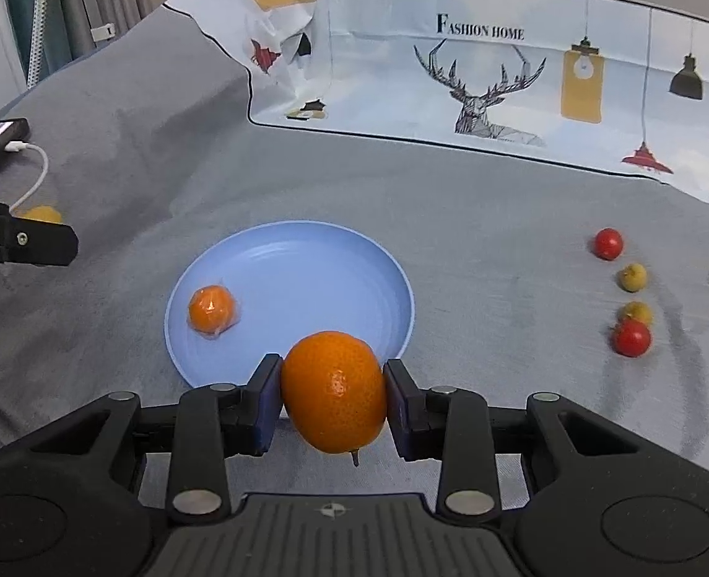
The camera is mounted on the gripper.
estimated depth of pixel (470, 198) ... 48.3 cm
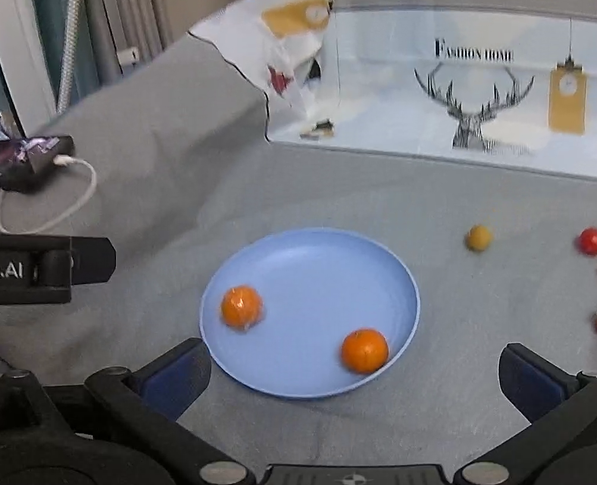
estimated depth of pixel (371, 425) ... 31.9 cm
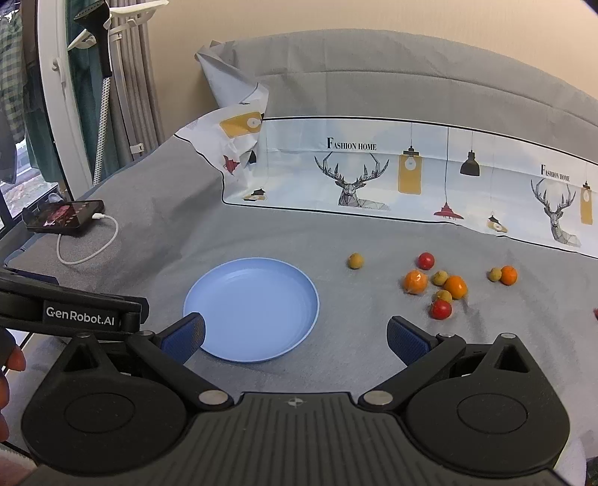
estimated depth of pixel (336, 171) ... 71.0 cm
